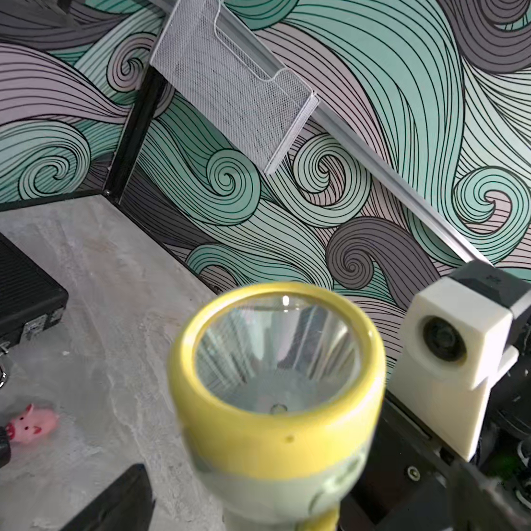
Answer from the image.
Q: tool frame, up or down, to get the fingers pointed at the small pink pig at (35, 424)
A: down
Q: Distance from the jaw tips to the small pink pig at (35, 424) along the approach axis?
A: 0.182 m
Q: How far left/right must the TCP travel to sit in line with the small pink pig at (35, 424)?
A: 0.279 m to the left
